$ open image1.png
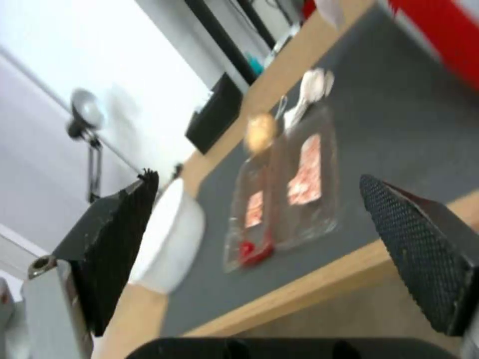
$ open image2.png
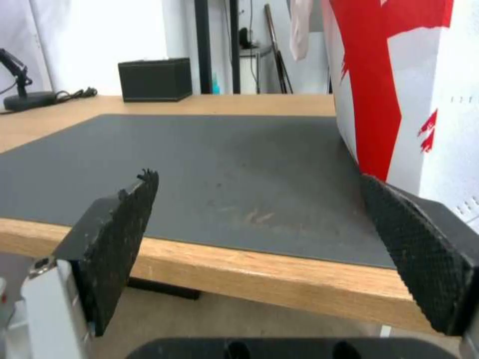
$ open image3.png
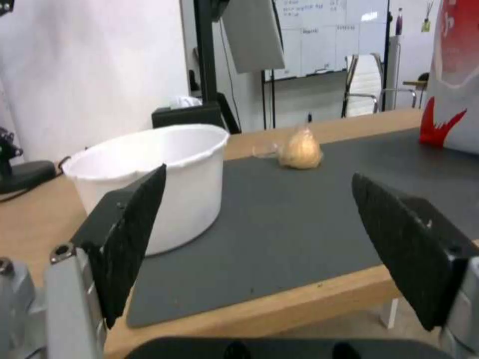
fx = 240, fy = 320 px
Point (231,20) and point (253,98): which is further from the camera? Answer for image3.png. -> point (253,98)
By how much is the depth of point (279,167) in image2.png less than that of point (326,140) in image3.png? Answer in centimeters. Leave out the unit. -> 32.0
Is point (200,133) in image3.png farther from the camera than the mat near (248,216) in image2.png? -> Yes
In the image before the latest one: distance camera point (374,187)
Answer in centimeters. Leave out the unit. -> 11.2
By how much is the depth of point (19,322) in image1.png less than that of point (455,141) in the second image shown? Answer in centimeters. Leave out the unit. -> 11.7
